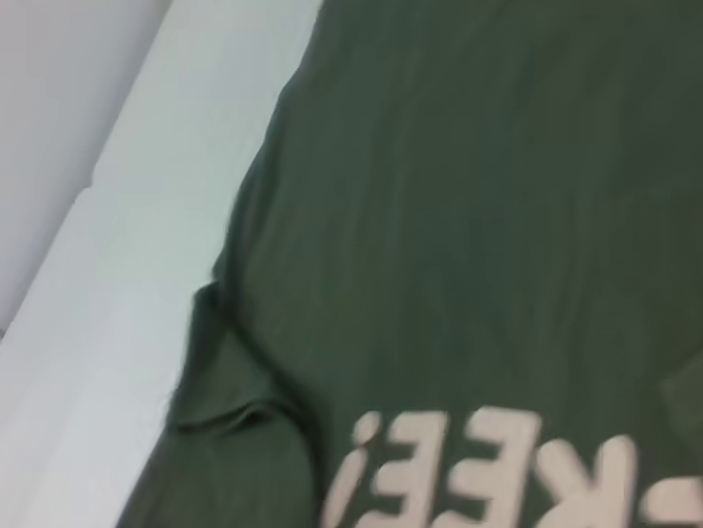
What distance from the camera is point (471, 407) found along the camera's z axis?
0.32 m

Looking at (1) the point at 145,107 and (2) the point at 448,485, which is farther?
(1) the point at 145,107

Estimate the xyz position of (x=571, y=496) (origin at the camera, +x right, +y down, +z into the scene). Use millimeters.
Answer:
(71, 75, 275)

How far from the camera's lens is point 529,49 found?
403mm

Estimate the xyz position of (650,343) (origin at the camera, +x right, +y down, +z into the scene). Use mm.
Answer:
(99, 26, 279)

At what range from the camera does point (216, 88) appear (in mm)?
685

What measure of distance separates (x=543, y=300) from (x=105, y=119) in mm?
642

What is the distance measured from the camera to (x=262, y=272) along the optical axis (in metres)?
0.48

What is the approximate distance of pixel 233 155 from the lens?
0.60m

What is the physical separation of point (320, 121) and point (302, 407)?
196mm

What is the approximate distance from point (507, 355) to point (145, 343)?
11.96 inches

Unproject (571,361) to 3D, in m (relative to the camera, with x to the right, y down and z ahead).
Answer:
(0.078, 0.035, 0.299)

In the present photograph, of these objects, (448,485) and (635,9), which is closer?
(448,485)

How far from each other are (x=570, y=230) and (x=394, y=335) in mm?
93

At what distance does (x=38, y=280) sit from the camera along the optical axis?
77.2cm

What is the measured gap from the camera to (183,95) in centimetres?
73.3

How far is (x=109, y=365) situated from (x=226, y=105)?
0.712 feet

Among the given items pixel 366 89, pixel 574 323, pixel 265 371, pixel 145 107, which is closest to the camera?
pixel 574 323

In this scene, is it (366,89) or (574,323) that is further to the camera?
(366,89)

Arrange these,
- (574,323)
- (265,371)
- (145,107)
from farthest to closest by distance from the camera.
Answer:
(145,107)
(265,371)
(574,323)

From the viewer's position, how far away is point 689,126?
31.0cm

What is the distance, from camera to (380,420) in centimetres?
35.6

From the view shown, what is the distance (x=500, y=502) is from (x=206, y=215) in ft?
1.13
